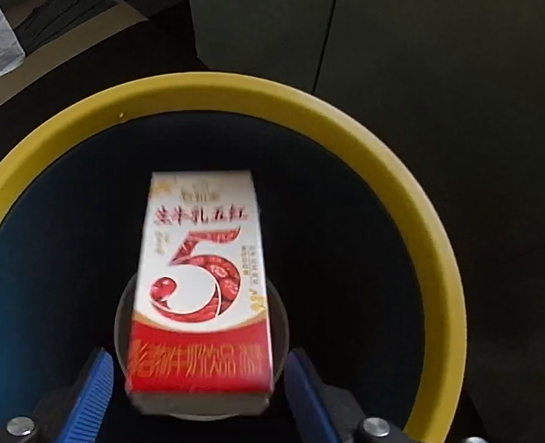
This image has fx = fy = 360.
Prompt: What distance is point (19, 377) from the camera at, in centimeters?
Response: 13

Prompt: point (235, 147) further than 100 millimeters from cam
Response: Yep.

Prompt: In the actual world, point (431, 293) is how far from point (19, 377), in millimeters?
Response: 190

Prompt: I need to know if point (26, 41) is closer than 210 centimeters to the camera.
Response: Yep.

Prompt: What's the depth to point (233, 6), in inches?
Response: 23

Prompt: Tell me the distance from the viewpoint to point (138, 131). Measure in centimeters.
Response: 16

